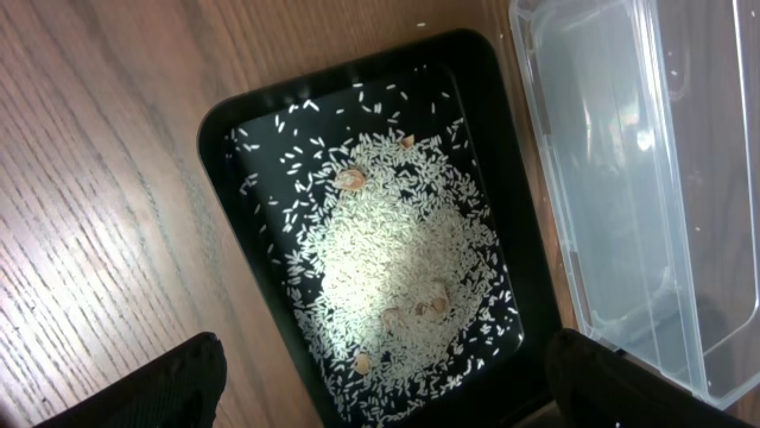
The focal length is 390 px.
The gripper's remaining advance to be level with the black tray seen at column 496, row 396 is one hundred fifty-one millimetres.
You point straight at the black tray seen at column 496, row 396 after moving ninety-five millimetres to the right and two hundred six millimetres down.
